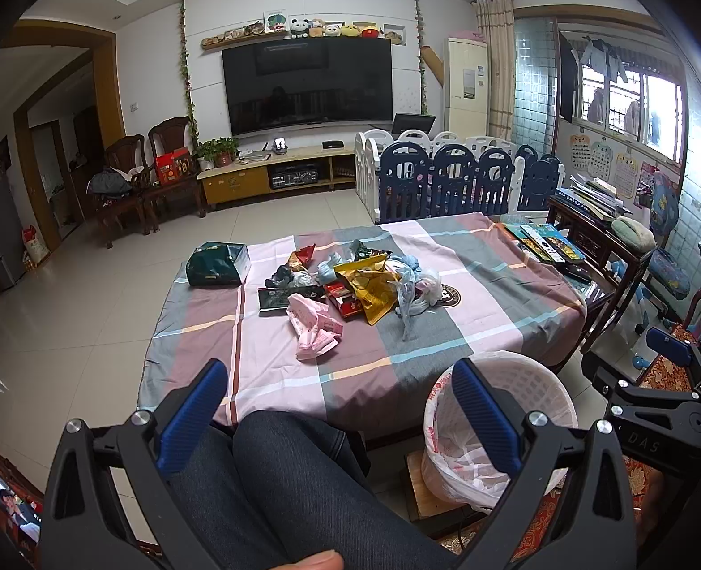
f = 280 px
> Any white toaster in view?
Nope.
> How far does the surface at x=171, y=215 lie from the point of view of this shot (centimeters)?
240
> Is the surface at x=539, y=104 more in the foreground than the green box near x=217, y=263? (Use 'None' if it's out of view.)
Nope.
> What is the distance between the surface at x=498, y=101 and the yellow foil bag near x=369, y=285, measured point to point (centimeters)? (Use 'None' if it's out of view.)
303
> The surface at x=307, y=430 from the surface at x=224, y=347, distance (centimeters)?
25
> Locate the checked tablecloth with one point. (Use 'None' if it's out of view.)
x=439, y=354
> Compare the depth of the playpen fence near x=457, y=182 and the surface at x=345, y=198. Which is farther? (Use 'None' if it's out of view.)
surface at x=345, y=198
